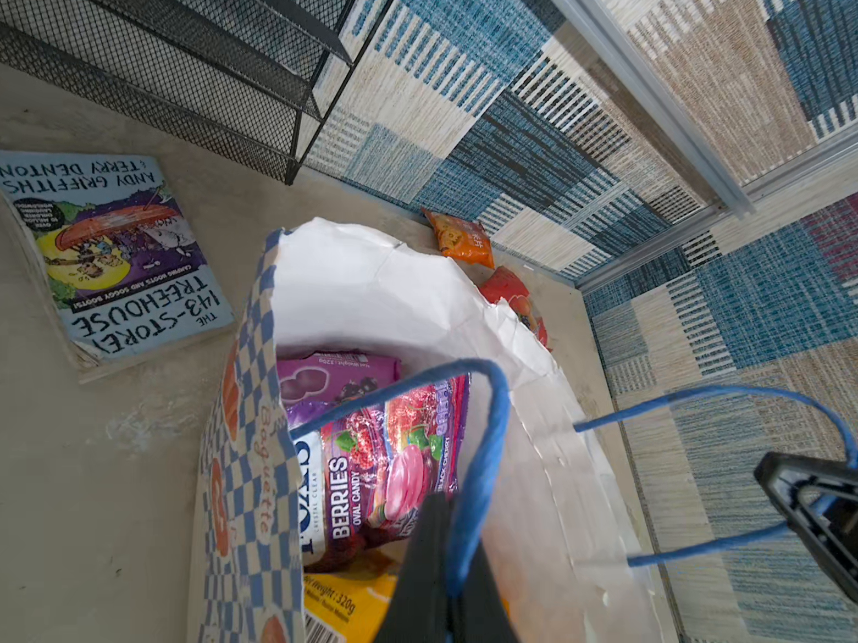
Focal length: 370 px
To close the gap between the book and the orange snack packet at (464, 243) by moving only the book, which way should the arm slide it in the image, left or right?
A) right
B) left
A
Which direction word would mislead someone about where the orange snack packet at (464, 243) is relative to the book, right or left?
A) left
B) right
A
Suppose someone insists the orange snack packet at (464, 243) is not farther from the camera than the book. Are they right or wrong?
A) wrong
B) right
A
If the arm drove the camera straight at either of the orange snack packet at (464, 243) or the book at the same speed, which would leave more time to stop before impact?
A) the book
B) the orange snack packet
B
